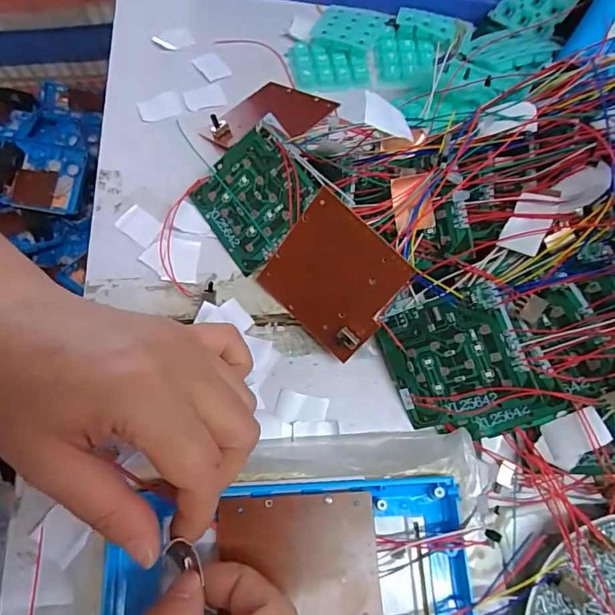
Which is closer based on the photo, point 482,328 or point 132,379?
point 132,379

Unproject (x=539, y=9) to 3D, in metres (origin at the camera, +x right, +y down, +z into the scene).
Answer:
(0.175, -0.225, 0.358)

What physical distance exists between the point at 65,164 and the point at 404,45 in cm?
77.1

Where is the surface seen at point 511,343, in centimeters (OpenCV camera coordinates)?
(10.6, 1.9, 24.7)

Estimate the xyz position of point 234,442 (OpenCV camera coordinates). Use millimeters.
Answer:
(-31, 57, 199)

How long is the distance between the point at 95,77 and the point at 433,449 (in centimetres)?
116.1

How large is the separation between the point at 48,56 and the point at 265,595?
1.197 m

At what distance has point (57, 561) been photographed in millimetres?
247

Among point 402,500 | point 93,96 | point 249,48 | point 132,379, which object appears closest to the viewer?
point 132,379

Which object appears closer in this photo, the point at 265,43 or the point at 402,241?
the point at 402,241

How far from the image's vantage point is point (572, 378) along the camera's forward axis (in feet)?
0.780

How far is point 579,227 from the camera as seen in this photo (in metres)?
0.218

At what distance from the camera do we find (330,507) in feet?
0.748

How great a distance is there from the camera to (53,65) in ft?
3.425

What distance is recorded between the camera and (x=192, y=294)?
0.941 ft

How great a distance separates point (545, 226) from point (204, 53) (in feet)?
0.962

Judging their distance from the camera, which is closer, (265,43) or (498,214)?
(498,214)

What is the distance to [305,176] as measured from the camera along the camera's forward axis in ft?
0.948

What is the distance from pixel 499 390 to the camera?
0.252 meters

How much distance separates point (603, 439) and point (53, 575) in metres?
0.292

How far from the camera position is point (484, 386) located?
0.841 feet

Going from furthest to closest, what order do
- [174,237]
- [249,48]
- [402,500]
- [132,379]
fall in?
[249,48]
[174,237]
[402,500]
[132,379]

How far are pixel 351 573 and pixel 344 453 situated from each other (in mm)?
55
